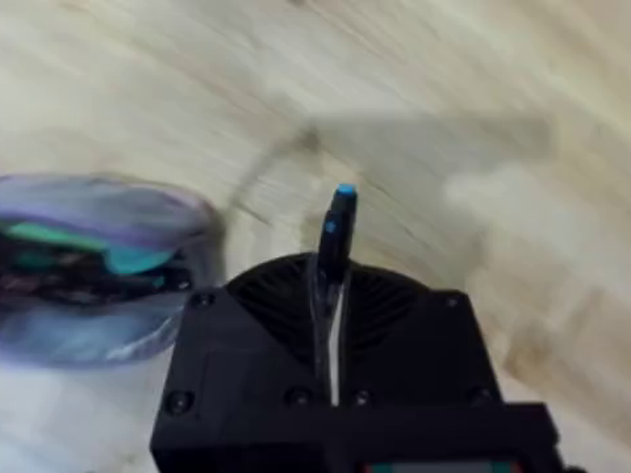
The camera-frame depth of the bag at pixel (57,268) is 31 centimeters.
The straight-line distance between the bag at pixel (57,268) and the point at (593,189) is 37 centimeters.
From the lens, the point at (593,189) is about 33 centimeters away.
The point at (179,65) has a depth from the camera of 32 centimeters.
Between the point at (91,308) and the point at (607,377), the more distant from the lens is the point at (607,377).
